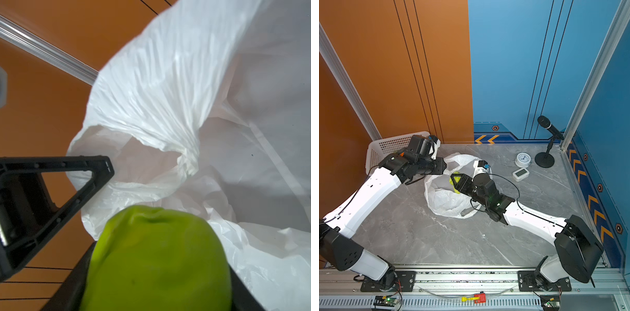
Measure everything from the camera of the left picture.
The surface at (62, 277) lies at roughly fifty-five centimetres from the camera.
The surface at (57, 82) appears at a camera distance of sixty-two centimetres.
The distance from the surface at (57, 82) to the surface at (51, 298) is seventy-one centimetres.
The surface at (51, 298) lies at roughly six centimetres from the camera.
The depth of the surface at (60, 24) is fifty-two centimetres.
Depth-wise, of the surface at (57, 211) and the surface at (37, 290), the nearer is the surface at (57, 211).
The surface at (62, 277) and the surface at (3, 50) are seventy centimetres apart.
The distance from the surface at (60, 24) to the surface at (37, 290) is seventy-four centimetres.
